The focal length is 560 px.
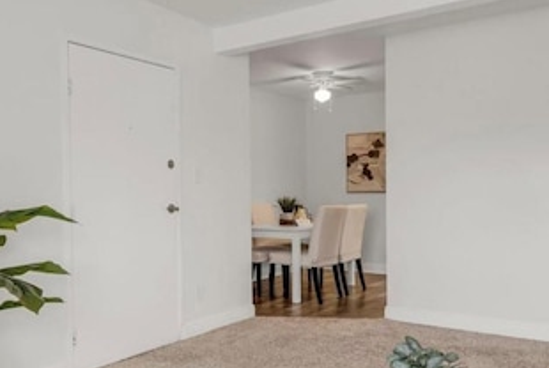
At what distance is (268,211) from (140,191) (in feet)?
9.10

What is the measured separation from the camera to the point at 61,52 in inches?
118

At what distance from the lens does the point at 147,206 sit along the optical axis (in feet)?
11.7

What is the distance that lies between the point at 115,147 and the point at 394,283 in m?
2.44

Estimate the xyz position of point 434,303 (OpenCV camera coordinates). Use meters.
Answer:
(1.17, 0.90, 4.37)

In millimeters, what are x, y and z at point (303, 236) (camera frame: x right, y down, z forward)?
(244, 488, 5241)

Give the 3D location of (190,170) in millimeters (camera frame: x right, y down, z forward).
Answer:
(-612, -91, 3966)

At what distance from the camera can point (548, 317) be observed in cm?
400

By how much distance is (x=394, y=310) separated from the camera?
4.50m

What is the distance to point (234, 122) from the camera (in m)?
4.45

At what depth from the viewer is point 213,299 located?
164 inches

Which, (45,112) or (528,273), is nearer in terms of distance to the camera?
(45,112)

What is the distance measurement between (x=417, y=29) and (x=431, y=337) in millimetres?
2251

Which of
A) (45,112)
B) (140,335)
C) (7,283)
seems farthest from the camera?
(140,335)

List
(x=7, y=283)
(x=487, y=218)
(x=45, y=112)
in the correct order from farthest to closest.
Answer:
(x=487, y=218)
(x=45, y=112)
(x=7, y=283)

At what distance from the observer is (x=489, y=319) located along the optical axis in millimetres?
4158

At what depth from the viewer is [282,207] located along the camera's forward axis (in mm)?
6252

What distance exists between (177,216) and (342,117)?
3.91 metres

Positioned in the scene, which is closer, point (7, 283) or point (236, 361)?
point (7, 283)

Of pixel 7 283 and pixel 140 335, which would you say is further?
pixel 140 335

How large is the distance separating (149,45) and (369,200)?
13.5ft

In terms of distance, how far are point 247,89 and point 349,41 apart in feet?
2.99

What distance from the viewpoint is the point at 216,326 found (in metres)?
4.14
